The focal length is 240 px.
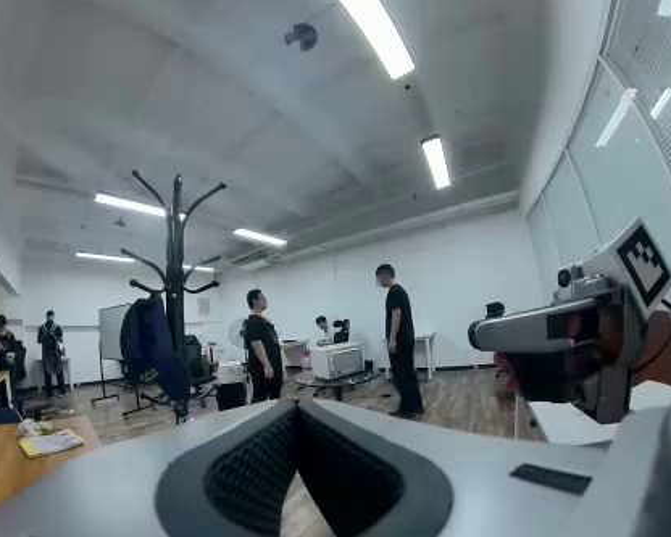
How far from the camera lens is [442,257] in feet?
14.62

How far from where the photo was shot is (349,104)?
9.364ft

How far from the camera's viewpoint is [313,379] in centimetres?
198.4

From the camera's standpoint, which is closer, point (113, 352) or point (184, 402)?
point (184, 402)

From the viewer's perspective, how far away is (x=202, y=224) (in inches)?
183.66

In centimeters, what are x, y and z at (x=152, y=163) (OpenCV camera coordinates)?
(-256.1, -156.9, 275.4)

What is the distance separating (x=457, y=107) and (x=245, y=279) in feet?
19.36

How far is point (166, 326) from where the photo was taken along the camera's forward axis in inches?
20.56

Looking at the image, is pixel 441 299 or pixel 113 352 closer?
pixel 113 352

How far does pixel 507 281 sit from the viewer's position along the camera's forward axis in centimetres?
390.6

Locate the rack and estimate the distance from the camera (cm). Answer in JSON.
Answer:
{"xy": [175, 291], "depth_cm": 59.0}

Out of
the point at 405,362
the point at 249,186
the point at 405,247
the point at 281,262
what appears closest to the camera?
the point at 405,362

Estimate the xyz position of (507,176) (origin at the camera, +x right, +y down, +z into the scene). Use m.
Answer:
(2.988, -1.582, 3.766)

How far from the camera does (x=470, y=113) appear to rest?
3113mm

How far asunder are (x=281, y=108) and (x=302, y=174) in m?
1.46

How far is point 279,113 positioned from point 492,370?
5.11 meters

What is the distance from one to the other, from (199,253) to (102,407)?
4290 millimetres

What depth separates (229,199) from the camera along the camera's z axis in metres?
4.14
